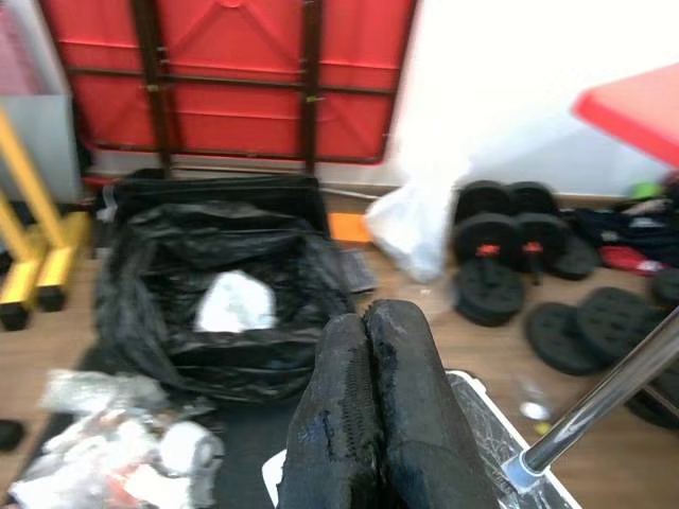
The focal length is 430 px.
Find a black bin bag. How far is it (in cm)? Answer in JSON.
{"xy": [183, 241], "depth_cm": 96.1}
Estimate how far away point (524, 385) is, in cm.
102.0
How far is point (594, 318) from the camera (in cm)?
111.2
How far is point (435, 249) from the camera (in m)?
1.186
